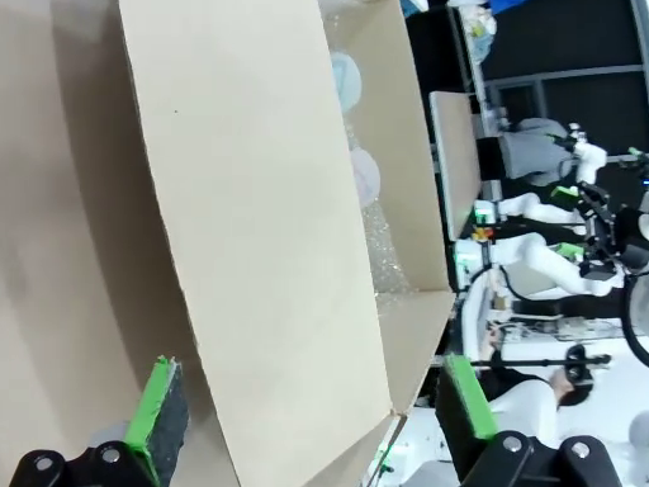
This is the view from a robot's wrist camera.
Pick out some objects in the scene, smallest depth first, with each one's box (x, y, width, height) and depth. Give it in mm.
1. white round object: [331, 52, 32, 61]; 455 mm
2. white round object: [351, 148, 31, 60]; 508 mm
3. bubble wrap: [345, 123, 68, 178]; 544 mm

